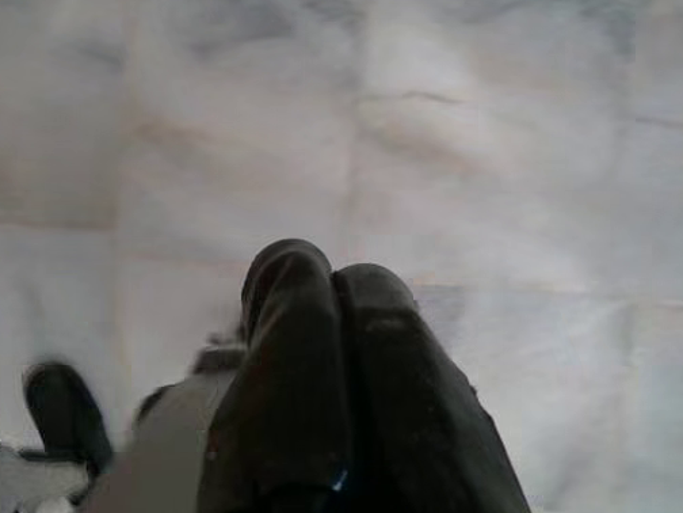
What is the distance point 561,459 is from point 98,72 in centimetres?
69.5

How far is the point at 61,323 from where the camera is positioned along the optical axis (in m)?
0.63

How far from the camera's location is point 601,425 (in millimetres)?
635

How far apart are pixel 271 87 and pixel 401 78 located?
0.480ft

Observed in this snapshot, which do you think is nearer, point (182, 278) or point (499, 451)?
point (499, 451)

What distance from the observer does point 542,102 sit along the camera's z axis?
611 millimetres

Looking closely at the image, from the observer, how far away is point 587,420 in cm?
63.5

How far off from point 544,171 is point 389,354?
1.978 ft

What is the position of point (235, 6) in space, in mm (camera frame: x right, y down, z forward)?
(-121, -283, 608)

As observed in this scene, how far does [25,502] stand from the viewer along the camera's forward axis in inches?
16.41

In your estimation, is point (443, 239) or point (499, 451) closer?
point (499, 451)

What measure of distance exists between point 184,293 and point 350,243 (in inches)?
7.91

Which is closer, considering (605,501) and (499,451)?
(499,451)

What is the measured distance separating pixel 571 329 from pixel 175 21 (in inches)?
22.36

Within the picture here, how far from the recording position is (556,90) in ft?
2.00

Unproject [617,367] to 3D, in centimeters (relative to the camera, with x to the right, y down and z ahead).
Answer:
(30.7, 12.3, 63.1)

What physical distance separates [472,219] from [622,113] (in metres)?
0.20

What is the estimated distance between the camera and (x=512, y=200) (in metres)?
0.62

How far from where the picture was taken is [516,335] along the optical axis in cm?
63.1

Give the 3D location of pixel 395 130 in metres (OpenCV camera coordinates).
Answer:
(0.059, -0.140, 0.616)

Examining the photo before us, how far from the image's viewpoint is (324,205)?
2.046ft
